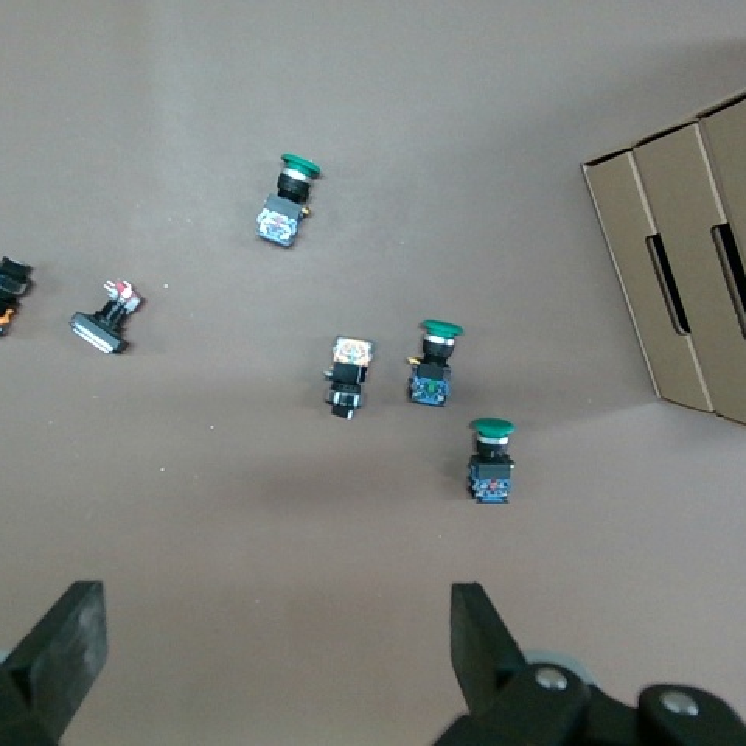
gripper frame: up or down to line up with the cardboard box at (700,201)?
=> up
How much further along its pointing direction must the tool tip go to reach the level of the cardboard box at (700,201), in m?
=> 0.273 meters
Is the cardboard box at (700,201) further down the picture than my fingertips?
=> no
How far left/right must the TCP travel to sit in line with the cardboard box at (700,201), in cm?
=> right 28.9 centimeters
